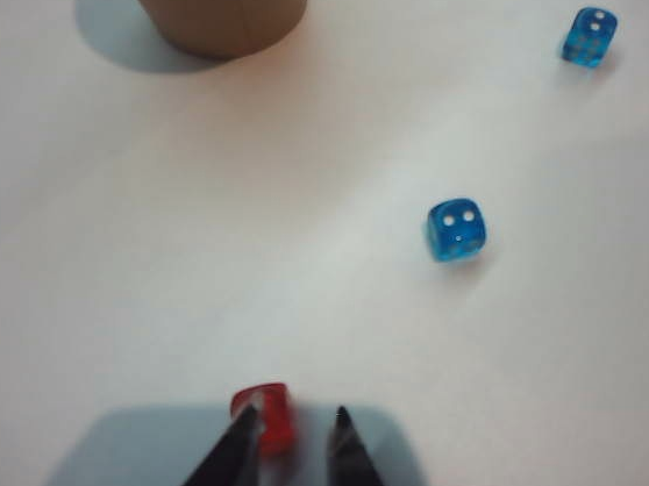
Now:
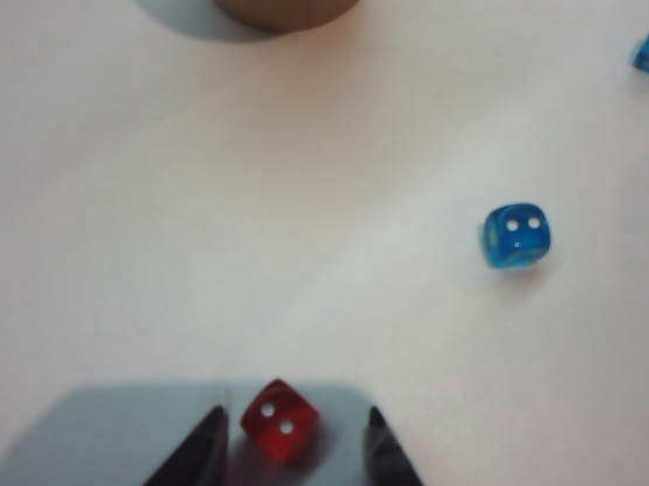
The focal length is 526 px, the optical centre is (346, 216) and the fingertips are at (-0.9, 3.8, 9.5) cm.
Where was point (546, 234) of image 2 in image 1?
[481, 226]
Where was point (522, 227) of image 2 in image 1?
[458, 221]
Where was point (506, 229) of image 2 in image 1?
[444, 225]
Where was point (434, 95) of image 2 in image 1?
[375, 104]
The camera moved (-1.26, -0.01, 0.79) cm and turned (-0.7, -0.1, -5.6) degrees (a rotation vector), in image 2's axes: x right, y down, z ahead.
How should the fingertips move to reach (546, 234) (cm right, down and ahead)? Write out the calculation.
Same point in image 1: (481, 226)
Lens distortion: small
With the camera's turn undone = (481, 226) rotated by (0.7, 0.1, 5.6) degrees = (481, 233)
Parallax in x = 481 - 546 = -65 px
Pixels from centre = 481 - 346 = 135 px
Depth = (focal length * move right - pixels from centre * move ahead) / parallax = (526 * (-1.26) - 135 * 0.79) / (-65) = (-662.76 - 106.65) / (-65) = -769.41 / (-65) = 11.8 cm
Right of the camera = (x - centre x) * depth / focal length = (546 - 346) * 11.8 / 526 = 4.5 cm
Down from the camera = (y - centre y) * depth / focal length = (234 - 216) * 11.8 / 526 = 0.4 cm
Offset = (right, down, depth) - fingertips = (4.5, 0.4, 11.8) - (-0.9, 3.8, 9.5) = (5.4, -3.4, 2.3) cm
Between the fingers? no
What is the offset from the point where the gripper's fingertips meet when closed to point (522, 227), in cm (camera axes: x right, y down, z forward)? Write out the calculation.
Same point in image 1: (458, 221)
Lens distortion: small
With the camera's turn undone = (458, 221) rotated by (0.7, 0.1, 5.6) degrees = (458, 226)
Parallax in x = 458 - 522 = -64 px
Pixels from centre = 458 - 346 = 112 px
Depth = (focal length * move right - pixels from centre * move ahead) / parallax = (526 * (-1.26) - 112 * 0.79) / (-64) = (-662.76 - 88.48) / (-64) = -751.24 / (-64) = 11.7 cm
Right of the camera = (x - centre x) * depth / focal length = (522 - 346) * 11.7 / 526 = 3.9 cm
Down from the camera = (y - centre y) * depth / focal length = (227 - 216) * 11.7 / 526 = 0.2 cm
Offset = (right, down, depth) - fingertips = (3.9, 0.2, 11.7) - (-0.9, 3.8, 9.5) = (4.8, -3.6, 2.2) cm
Between the fingers? no
